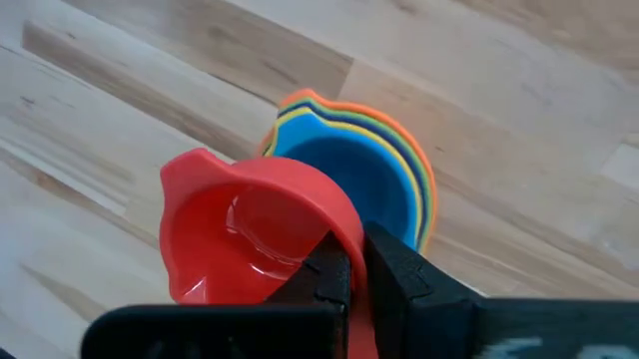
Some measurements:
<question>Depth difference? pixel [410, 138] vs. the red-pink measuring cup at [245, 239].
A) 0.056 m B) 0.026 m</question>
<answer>A)</answer>
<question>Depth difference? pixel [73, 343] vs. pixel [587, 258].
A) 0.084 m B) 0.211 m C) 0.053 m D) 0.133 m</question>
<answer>D)</answer>
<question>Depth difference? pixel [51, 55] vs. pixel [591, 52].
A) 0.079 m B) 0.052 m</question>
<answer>A)</answer>
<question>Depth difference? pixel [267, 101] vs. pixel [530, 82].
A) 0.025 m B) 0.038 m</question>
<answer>B)</answer>
